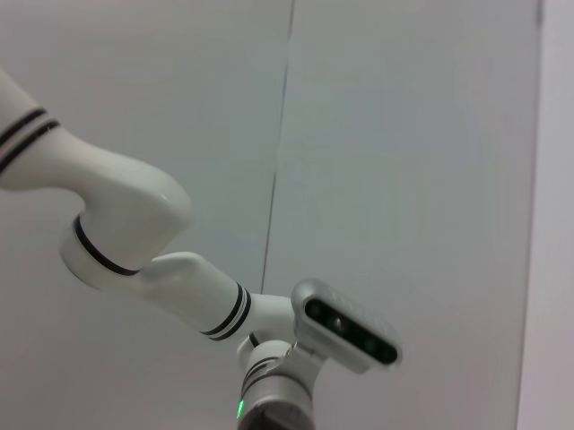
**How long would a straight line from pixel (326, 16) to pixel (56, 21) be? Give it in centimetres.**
around 36.9cm

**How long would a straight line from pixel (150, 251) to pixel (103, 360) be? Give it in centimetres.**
around 36.1cm

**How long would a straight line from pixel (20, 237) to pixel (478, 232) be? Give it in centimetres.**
around 62.9cm

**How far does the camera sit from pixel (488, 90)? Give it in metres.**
around 0.824m

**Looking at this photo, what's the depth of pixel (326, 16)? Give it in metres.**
around 0.788m

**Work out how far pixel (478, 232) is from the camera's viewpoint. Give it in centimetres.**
around 80.1cm

